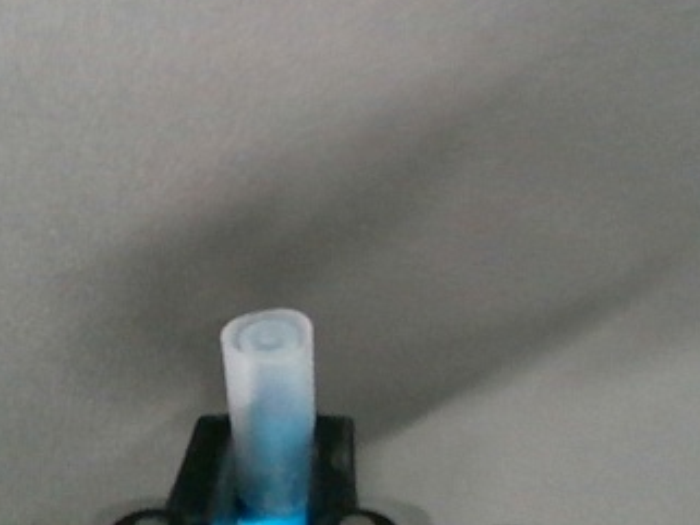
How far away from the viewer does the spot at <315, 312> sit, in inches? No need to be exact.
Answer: Around 6 inches.
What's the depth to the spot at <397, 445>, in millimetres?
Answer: Around 179 millimetres.
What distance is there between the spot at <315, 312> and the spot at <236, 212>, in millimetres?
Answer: Around 26 millimetres.
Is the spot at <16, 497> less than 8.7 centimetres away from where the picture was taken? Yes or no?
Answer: No.
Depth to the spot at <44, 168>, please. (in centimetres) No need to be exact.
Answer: Around 14 centimetres.
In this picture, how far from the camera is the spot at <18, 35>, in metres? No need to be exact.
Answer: Around 0.13 metres.
